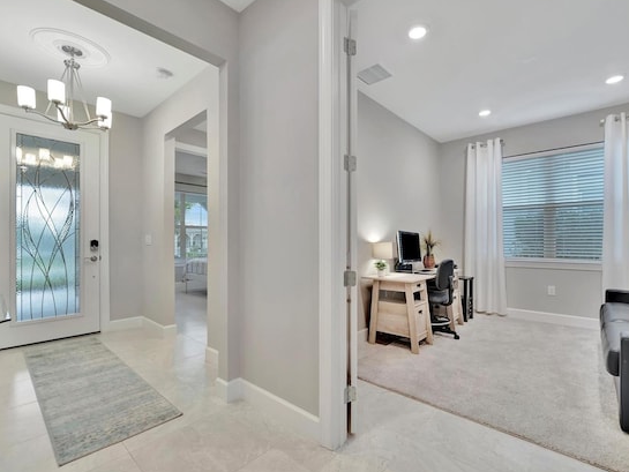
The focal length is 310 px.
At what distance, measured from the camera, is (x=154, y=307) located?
3.84 meters

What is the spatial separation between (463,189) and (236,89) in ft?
12.9

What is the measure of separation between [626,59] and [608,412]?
299 centimetres

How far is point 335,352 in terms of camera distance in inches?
63.9

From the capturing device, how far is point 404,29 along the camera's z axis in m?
2.38

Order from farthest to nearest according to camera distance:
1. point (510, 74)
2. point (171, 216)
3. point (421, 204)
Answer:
point (421, 204) → point (171, 216) → point (510, 74)

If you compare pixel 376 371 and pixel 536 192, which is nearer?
pixel 376 371

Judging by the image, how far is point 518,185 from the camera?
4.43 metres

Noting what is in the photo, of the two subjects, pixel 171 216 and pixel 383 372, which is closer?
pixel 383 372

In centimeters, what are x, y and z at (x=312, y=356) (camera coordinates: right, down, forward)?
(-1, 67, 173)

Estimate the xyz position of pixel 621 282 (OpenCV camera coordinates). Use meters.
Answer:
(3.56, 0.53, 3.40)

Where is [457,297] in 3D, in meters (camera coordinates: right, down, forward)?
(1.89, 0.80, 3.99)

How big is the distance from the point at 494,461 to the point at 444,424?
0.34 metres

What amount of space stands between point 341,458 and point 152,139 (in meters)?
3.90

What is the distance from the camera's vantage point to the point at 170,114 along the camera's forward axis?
3544 millimetres

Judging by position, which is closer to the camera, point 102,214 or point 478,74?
point 478,74

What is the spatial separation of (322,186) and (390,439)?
143 centimetres

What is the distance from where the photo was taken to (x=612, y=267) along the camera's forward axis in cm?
348

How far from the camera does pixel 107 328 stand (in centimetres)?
386

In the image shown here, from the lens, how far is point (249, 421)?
189cm

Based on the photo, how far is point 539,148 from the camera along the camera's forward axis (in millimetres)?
4181

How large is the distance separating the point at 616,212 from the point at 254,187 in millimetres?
4181

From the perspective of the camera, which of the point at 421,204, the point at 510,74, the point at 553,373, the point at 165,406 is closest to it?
the point at 165,406
